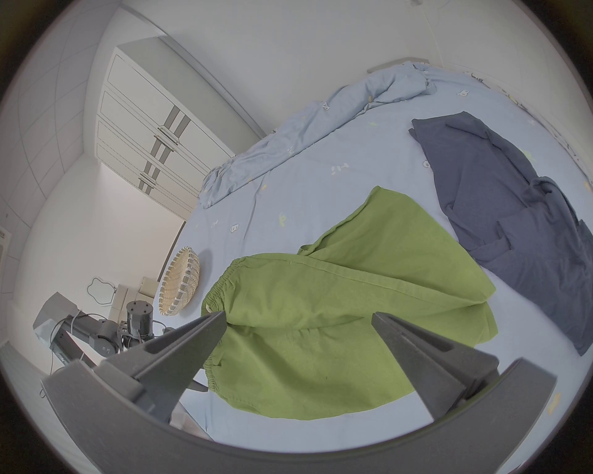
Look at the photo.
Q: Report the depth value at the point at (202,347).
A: 6.2 centimeters
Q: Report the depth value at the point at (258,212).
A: 50.7 centimeters
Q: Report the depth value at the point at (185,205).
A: 183.1 centimeters
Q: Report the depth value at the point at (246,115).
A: 130.9 centimeters
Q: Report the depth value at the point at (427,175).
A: 23.7 centimeters
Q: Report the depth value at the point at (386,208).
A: 23.6 centimeters
